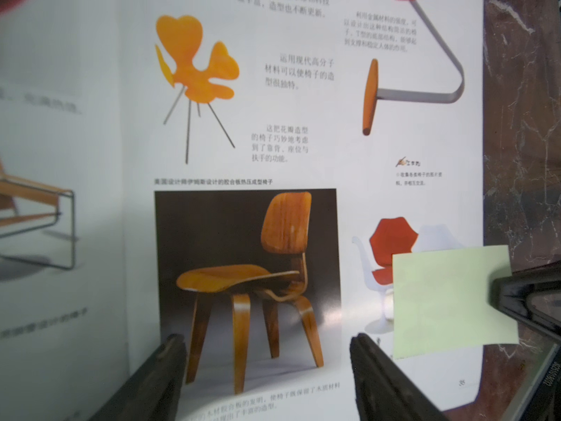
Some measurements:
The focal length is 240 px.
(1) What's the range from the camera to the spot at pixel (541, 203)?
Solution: About 32 centimeters
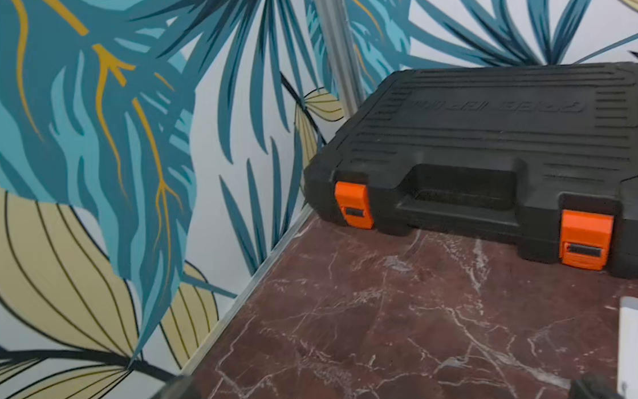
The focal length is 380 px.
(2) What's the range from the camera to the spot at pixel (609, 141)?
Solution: About 31 centimeters
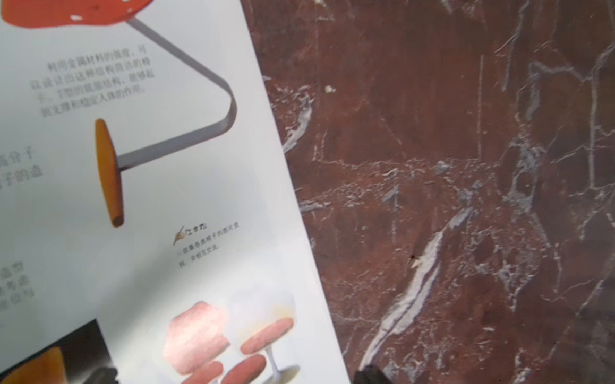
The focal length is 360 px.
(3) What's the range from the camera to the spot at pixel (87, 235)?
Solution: About 12 centimeters
